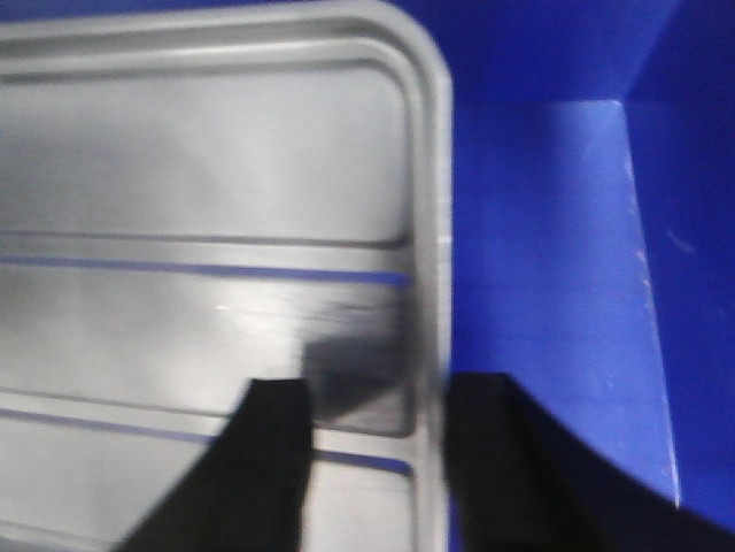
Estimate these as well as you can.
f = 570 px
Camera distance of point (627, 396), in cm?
Along the camera's viewing axis, point (627, 396) is 28.9cm out.
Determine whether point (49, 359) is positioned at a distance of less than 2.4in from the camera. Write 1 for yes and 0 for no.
0
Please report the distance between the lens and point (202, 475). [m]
In this image, the depth of point (202, 475) is roughly 0.081m.
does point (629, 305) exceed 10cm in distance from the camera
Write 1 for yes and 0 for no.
1
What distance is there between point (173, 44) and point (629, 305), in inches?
Straight-line distance, point (173, 44) to point (629, 305): 10.4in.
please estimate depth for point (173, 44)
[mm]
Relative to the camera, point (173, 44) sits at a depth of 122mm.
